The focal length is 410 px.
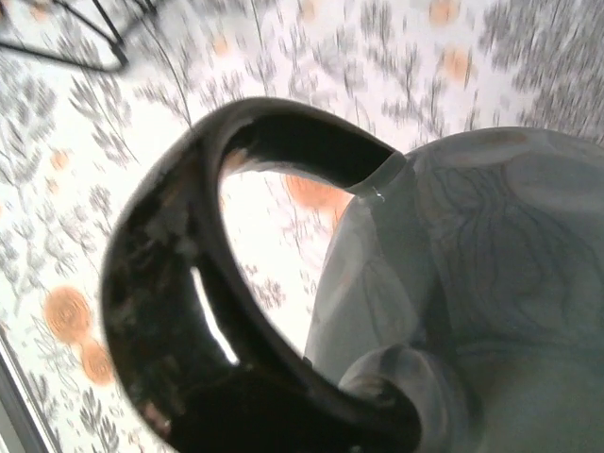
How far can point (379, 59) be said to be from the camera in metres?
0.215

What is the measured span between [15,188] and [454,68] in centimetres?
29.7

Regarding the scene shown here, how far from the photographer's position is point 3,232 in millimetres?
295

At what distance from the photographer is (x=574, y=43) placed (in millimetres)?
191

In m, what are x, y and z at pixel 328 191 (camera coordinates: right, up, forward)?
(0.015, 0.020, 0.229)

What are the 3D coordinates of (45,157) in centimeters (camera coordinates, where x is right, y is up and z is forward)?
(-17.4, 4.7, 27.9)

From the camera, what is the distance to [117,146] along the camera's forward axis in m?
0.263

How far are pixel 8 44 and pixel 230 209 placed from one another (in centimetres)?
19.5

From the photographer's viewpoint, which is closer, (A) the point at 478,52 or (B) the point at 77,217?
(A) the point at 478,52

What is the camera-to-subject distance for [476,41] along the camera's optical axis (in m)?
0.202

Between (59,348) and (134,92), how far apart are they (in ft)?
0.613

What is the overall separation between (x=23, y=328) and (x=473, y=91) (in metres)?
0.338

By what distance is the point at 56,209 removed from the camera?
281 mm

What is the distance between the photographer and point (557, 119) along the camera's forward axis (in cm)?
19.5

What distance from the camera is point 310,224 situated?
0.766 ft

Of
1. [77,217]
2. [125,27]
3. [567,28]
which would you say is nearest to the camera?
[567,28]

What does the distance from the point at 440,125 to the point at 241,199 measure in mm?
120

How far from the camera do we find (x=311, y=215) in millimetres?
233

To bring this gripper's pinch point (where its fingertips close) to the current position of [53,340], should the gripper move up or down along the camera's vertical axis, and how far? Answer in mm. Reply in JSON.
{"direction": "down", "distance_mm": 46}

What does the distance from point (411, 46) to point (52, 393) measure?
33.3cm

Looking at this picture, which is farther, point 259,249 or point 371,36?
point 259,249

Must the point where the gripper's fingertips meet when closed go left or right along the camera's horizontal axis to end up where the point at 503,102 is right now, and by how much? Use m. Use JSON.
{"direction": "right", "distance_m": 0.097}

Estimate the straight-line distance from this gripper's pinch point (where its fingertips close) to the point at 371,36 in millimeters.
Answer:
185

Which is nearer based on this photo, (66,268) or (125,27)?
(125,27)

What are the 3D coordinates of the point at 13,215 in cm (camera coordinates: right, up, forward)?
(-20.4, 0.8, 29.1)

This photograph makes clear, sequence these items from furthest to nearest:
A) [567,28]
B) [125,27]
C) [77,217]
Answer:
[77,217] > [125,27] > [567,28]

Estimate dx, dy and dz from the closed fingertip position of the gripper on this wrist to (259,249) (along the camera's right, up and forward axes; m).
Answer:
(-0.030, 0.021, 0.148)
